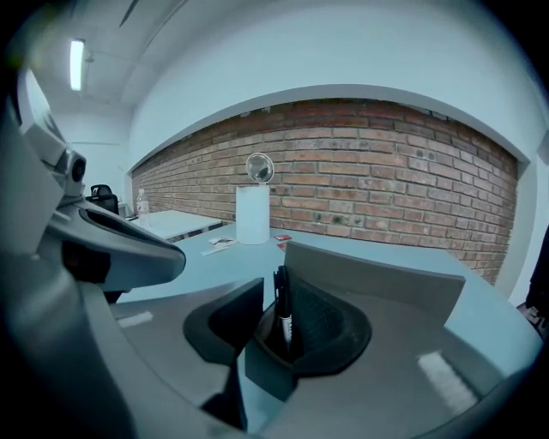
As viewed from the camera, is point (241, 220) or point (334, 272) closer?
point (334, 272)

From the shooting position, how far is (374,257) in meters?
0.38

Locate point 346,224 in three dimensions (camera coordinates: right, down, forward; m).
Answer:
(0.319, 0.034, 0.545)

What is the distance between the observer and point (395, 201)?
44.5 centimetres

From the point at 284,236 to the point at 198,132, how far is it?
3.341ft

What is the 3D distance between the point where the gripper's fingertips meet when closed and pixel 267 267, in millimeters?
241

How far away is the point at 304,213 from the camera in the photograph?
616 mm

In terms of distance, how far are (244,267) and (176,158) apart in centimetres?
129.0

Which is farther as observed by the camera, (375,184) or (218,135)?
(218,135)

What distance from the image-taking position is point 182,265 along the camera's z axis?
0.08 metres

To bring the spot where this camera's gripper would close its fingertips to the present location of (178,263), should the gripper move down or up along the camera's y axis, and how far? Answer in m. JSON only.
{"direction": "up", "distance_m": 0.018}

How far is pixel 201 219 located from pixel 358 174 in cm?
97.6

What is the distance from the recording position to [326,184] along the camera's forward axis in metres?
0.56

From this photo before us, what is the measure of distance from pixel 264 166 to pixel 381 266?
504mm

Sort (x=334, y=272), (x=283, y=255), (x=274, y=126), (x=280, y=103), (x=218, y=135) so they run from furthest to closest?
(x=218, y=135), (x=274, y=126), (x=280, y=103), (x=283, y=255), (x=334, y=272)

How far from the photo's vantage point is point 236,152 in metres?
0.71

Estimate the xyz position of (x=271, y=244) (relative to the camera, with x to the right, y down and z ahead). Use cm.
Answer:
(-1.9, 10.6, 47.8)

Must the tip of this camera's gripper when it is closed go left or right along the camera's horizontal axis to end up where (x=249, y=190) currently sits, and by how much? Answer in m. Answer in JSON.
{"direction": "left", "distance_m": 0.088}

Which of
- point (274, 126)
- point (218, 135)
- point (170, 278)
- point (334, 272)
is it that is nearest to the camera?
point (170, 278)

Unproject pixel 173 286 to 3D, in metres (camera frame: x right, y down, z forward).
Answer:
(-0.228, 0.156, 0.222)

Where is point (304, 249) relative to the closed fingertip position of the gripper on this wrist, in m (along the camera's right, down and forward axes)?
(0.033, -0.023, 0.011)

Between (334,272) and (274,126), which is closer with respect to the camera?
(334,272)

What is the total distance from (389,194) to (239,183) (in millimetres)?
762

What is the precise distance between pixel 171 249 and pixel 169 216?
3.601 ft

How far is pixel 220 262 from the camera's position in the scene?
340 millimetres

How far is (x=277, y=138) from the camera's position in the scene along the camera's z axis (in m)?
0.61

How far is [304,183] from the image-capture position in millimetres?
594
